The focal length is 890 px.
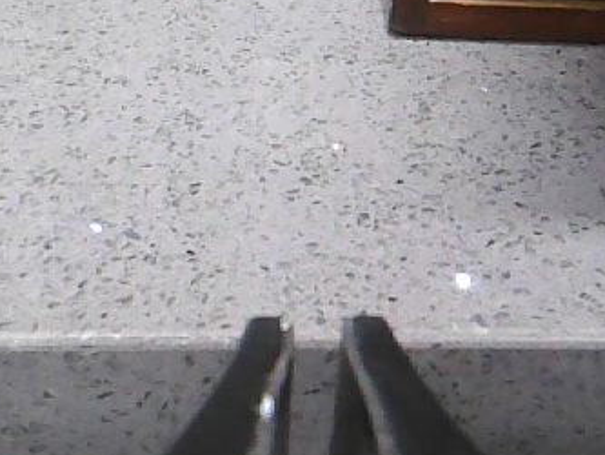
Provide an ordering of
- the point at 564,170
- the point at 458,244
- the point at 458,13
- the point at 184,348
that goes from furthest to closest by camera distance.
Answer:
the point at 458,13
the point at 564,170
the point at 458,244
the point at 184,348

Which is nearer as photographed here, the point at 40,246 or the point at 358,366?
the point at 358,366

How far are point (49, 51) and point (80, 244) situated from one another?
8.8cm

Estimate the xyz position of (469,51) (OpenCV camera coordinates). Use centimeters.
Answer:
(5.3, -5.5, 27.7)

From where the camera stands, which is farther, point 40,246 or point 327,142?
point 327,142

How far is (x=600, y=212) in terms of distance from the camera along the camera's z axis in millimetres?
222

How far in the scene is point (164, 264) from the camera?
203mm

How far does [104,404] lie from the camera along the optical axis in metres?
0.195

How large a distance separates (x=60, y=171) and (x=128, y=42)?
0.066 m

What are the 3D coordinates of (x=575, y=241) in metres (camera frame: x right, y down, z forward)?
(0.065, 0.003, 0.213)

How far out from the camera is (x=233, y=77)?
262mm

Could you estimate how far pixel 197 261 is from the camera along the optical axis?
205 millimetres

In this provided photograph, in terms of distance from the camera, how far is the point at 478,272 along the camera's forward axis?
204 mm

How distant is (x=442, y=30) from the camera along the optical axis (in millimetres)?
278

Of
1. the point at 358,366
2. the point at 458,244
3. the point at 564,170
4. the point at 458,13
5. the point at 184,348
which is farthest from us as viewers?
the point at 458,13

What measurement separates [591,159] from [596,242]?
0.033 m

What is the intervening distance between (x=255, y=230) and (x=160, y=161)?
0.036 meters

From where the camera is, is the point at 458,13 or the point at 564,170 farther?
the point at 458,13

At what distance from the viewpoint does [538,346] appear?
191 mm

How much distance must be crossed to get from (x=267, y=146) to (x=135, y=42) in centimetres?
6.8

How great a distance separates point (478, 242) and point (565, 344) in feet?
0.105

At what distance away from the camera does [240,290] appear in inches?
7.80

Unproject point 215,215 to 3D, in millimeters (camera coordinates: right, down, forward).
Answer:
(-21, -3, 216)
